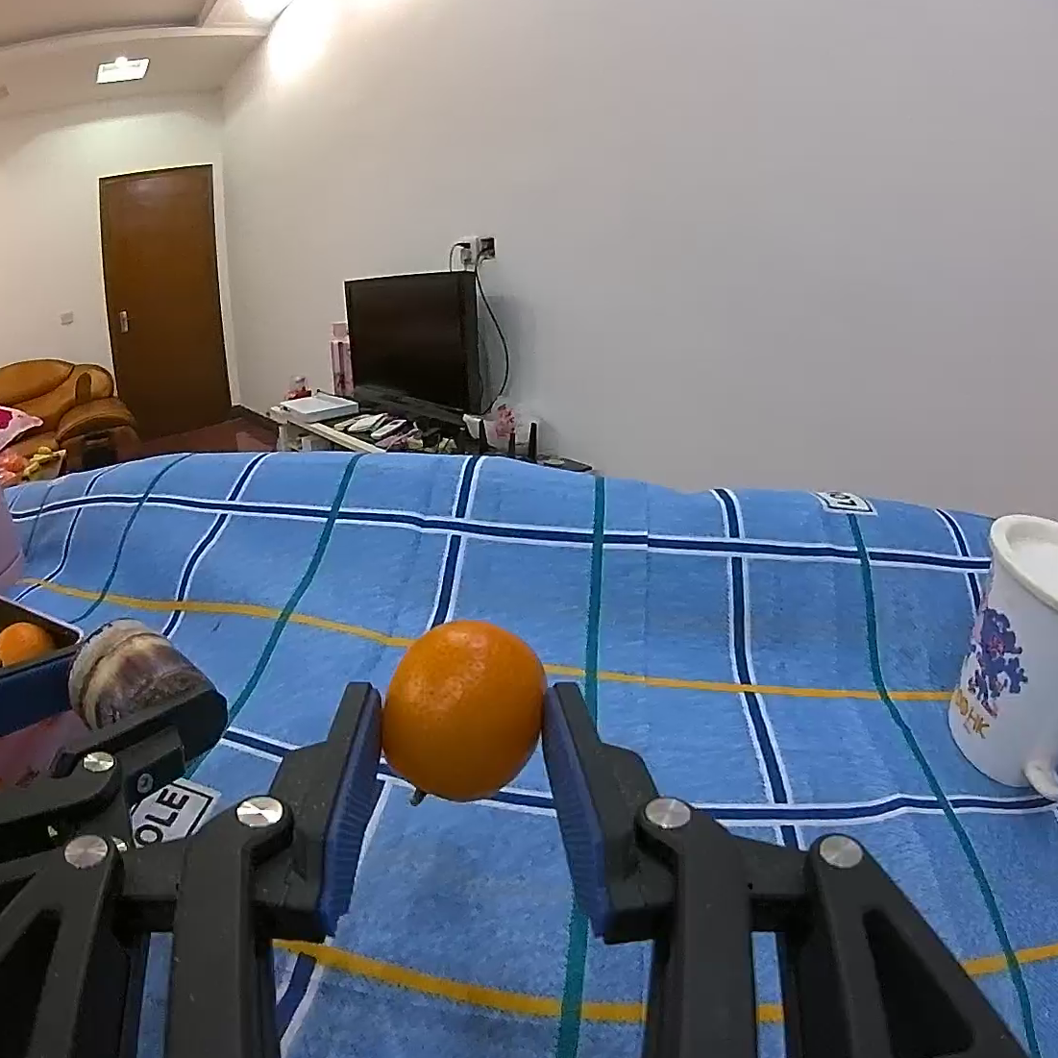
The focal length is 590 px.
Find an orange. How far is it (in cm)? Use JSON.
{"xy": [469, 685], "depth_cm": 11.5}
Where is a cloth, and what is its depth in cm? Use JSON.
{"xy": [736, 638], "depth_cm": 26.9}
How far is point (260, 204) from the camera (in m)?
3.010
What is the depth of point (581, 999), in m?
0.128
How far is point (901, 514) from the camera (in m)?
0.276
